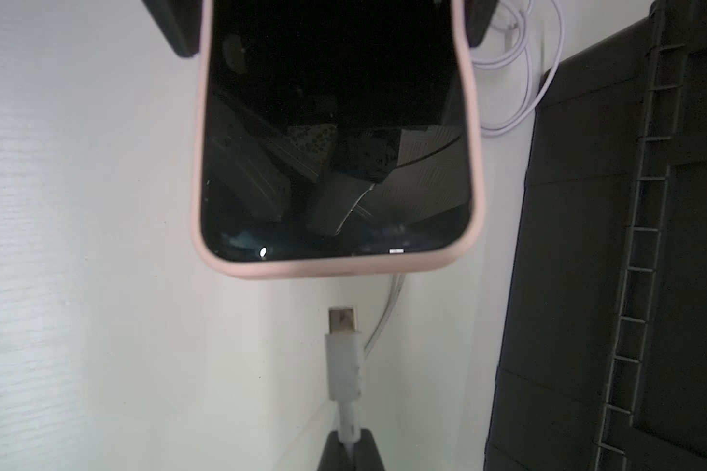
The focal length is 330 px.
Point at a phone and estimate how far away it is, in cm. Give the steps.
Position in the image: (323, 157)
Edges: (196, 129), (479, 129)
Apparent span = 479 - 196 = 283 px
Real span ~ 7.1 cm
Distance from the camera = focal length * real span / apparent span = 330 * 7.1 / 283 = 8.3 cm
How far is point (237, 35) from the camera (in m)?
0.087
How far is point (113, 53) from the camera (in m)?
0.168
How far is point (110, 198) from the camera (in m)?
0.172
